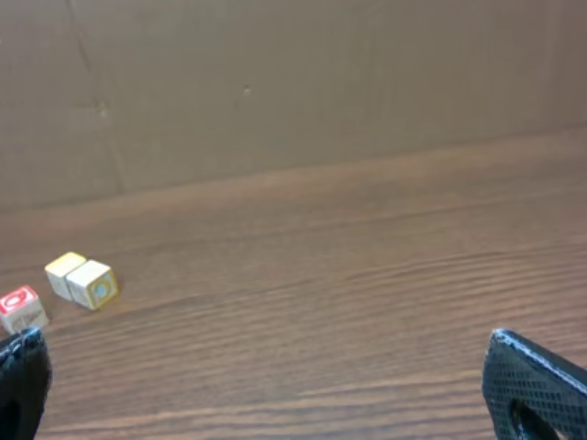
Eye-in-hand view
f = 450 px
Measured side to side, is the pale block at (93,285) larger than 9.3 centimeters?

No.

